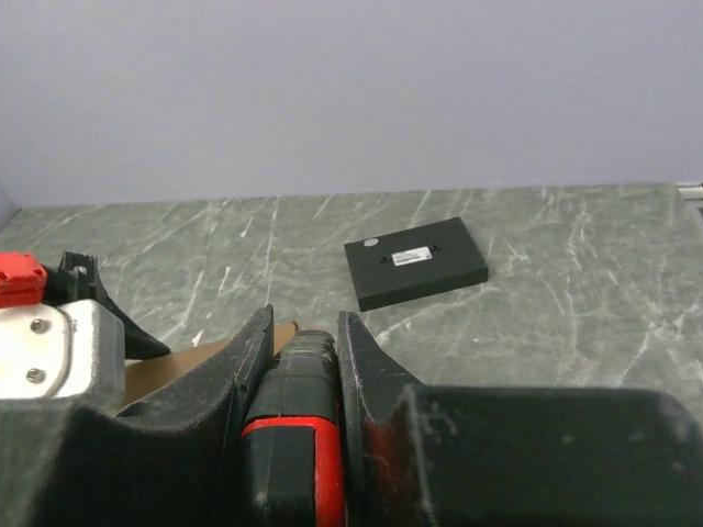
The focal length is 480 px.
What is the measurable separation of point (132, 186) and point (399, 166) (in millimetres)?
469

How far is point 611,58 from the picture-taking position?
56.3cm

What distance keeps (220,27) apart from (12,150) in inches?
19.20

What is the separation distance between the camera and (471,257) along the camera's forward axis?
0.582 metres

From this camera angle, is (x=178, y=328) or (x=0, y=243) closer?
(x=178, y=328)

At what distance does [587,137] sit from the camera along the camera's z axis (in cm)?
63.6

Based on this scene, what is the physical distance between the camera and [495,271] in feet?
1.948

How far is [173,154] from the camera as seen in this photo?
0.759 meters

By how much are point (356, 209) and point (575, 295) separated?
322 millimetres

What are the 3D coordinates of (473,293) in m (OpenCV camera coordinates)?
(0.145, 0.036, 0.575)

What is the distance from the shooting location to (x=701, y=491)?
3.2 cm

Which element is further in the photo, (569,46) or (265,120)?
(265,120)

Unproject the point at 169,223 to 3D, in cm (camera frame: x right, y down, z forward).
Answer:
(-30.1, -6.6, 77.4)

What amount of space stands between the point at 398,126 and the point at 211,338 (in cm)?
38.0

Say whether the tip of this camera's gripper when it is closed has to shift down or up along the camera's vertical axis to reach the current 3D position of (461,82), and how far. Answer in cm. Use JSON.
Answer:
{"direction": "up", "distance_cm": 24.8}

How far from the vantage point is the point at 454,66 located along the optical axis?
59.6cm

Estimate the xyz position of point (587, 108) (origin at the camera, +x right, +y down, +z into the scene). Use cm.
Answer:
(29.5, -19.5, 60.8)

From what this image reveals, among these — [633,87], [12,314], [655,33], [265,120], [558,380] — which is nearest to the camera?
[12,314]

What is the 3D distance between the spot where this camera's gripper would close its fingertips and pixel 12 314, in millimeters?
125

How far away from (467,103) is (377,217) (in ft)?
0.642

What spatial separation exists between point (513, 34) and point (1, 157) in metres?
0.864

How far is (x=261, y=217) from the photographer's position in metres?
0.744

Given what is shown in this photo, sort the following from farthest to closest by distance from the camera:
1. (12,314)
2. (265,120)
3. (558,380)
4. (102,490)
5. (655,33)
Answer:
(265,120), (655,33), (558,380), (12,314), (102,490)

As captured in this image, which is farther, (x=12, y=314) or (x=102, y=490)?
(x=12, y=314)

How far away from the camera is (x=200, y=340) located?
587mm

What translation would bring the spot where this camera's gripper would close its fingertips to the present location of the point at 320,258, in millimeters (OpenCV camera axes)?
(-31, -25, 509)

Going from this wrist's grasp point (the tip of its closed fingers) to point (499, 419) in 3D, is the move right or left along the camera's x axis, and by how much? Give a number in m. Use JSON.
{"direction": "right", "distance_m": 0.023}
